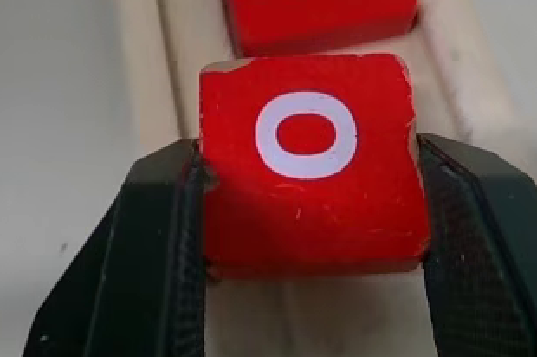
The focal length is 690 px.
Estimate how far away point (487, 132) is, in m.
0.110
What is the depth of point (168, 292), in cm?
6.4
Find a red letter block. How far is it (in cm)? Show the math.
Pixel: (307, 136)
Endpoints: (310, 56), (318, 272)
Size in the image = sqrt((318 - 310)^2 + (272 - 56)^2) = 216 px
Physical size ≈ 3.0 cm
Depth = focal length * physical size / size in the image = 690 * 3.0 / 216 = 9.6 cm
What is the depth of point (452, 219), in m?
0.079
